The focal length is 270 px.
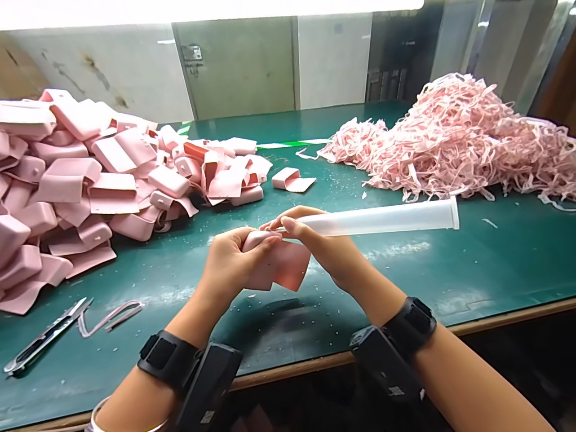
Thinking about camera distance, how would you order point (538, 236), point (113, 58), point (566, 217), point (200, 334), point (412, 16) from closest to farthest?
point (200, 334) → point (538, 236) → point (566, 217) → point (113, 58) → point (412, 16)

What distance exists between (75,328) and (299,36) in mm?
1766

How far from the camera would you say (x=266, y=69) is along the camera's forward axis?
5.840 feet

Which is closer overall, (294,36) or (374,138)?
(374,138)

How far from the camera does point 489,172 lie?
529mm

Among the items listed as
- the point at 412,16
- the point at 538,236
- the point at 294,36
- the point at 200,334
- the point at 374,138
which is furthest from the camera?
the point at 412,16

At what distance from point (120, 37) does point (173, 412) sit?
1.747 meters

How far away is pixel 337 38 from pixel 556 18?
47.61 inches

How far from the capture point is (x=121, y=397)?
0.746 feet

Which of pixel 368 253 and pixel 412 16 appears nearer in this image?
pixel 368 253

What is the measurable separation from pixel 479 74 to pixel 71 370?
8.541 feet

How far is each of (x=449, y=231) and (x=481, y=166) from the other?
0.190m

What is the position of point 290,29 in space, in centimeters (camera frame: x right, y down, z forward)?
(1.2, -113.8, 162.2)

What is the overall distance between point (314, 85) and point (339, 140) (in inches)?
49.25

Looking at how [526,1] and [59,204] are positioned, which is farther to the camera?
[526,1]

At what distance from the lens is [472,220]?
1.545ft

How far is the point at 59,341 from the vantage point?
319 millimetres

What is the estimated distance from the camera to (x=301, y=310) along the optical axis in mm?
344

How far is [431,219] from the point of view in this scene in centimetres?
24.2

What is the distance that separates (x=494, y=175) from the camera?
0.528 meters

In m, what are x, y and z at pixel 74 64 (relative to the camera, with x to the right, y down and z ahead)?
(-1.110, -0.787, 1.381)

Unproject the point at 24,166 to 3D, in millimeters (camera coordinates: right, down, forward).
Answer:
(-419, -78, 421)

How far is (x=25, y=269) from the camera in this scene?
0.377m
